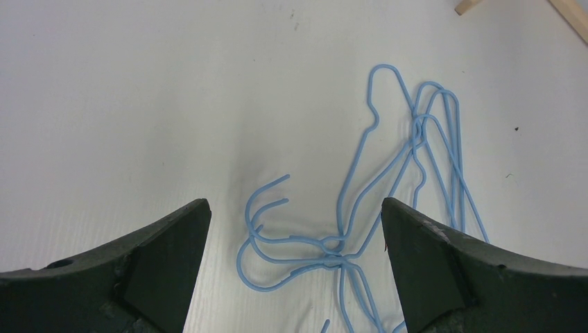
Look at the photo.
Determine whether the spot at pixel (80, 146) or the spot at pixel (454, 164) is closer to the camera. The spot at pixel (80, 146) is nearer the lens.
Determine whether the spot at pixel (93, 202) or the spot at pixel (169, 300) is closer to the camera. The spot at pixel (169, 300) is nearer the lens.
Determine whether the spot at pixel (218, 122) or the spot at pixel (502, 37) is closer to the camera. The spot at pixel (218, 122) is nearer the lens.
